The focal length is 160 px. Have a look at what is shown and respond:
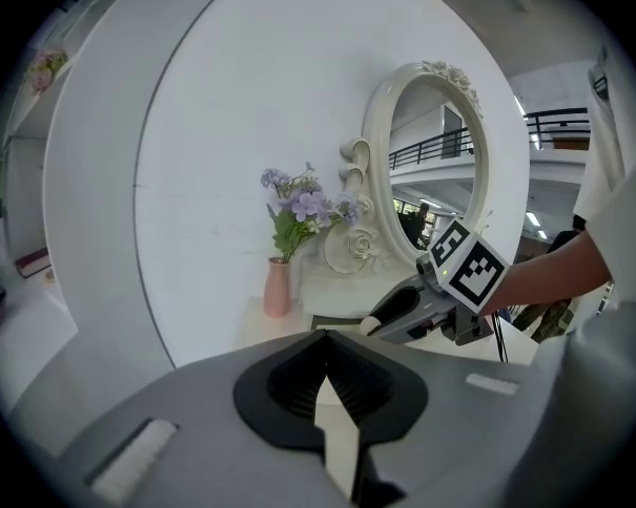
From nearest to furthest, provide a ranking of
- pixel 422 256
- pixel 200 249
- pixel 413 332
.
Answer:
1. pixel 413 332
2. pixel 422 256
3. pixel 200 249

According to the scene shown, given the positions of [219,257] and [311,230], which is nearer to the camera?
[311,230]

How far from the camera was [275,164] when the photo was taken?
313 mm

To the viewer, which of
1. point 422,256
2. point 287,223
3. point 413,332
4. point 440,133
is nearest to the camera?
point 413,332

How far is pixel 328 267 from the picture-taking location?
0.365 metres

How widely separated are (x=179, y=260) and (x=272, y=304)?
11.00 inches

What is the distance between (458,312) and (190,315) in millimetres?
608

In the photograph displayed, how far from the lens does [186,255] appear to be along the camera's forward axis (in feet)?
1.120

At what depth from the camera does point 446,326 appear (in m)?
0.162

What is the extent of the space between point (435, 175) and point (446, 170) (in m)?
0.307

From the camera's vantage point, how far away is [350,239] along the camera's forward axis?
1.132 feet

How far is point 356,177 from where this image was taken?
0.313m

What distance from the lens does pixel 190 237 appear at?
33.1 centimetres

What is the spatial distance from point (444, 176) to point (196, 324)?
482.0 centimetres

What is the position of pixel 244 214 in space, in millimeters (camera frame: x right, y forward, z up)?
(-167, 338, 90)

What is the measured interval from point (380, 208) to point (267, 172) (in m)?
0.244

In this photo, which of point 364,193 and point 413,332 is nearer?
point 413,332

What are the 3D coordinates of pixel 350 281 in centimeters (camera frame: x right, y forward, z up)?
(7.9, 37.4, -6.8)

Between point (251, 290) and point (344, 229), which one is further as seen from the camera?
point (251, 290)

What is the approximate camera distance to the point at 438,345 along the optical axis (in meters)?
0.318

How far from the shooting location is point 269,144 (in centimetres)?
29.7

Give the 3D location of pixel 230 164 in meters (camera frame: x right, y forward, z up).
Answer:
(-0.191, 0.297, 0.196)

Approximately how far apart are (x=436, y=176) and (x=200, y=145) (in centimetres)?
469.8
